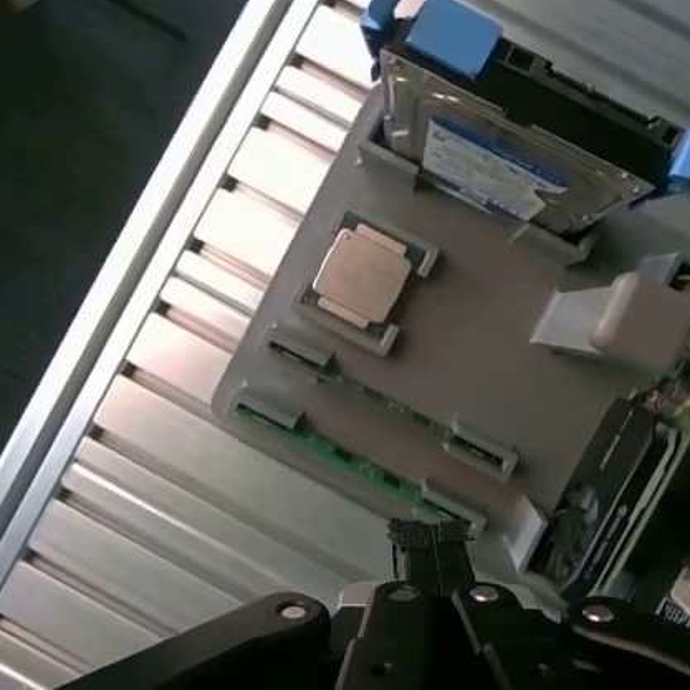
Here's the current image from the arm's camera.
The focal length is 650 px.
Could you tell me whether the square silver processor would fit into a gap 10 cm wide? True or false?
True
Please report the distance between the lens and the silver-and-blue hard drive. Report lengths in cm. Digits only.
26.5
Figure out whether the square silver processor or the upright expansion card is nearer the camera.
upright expansion card
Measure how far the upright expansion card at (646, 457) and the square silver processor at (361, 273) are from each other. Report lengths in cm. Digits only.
16.4
